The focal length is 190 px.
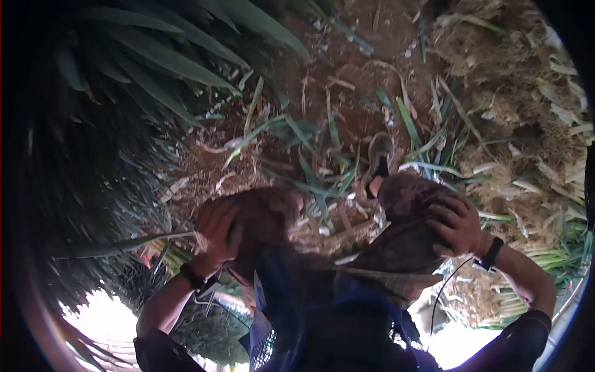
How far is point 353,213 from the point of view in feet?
2.980

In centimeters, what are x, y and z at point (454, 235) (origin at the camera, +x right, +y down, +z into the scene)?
(27.4, 8.8, 27.9)

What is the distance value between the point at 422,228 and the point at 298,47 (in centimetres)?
65.7

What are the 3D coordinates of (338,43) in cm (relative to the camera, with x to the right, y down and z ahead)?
(9.6, -50.0, 50.9)

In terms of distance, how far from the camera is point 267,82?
1.958 feet

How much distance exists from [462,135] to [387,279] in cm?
71.9

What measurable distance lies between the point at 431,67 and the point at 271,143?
0.708m

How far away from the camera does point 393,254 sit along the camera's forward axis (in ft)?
1.230

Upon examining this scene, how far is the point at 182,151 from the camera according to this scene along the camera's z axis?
0.784m

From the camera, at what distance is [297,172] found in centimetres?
78.0

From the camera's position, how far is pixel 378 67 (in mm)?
547

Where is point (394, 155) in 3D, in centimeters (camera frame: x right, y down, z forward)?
(35.2, -14.0, 74.1)

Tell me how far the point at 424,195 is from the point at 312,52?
0.567 m

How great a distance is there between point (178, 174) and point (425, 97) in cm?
121.7

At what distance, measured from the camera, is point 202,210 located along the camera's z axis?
352 mm

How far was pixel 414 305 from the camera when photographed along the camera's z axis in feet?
6.014

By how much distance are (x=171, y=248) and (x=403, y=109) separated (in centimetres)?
140.1

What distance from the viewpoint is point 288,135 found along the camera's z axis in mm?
699
